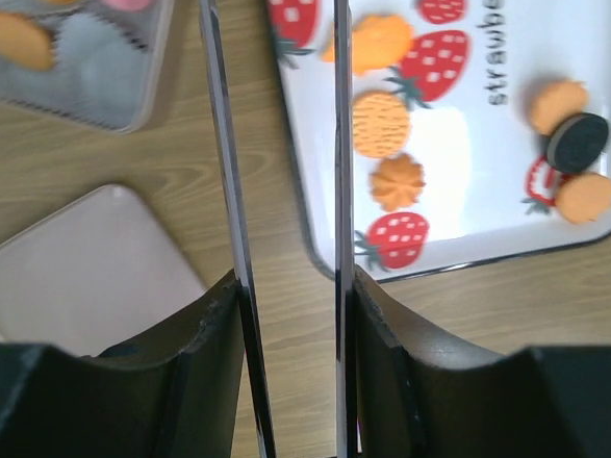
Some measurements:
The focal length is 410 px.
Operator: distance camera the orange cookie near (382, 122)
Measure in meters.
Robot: 0.297 meters or so.
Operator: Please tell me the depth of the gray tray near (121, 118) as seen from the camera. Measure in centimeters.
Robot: Estimated at 27.4 centimeters.
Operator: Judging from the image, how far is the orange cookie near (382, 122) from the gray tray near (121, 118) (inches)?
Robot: They're about 7.2 inches apart.
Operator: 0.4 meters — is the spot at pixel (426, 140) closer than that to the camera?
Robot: Yes.
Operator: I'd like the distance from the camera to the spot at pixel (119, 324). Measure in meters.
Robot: Roughly 0.350 meters from the viewpoint.
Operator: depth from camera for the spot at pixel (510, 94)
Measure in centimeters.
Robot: The camera is 30.6 centimeters from the spot at pixel (510, 94).
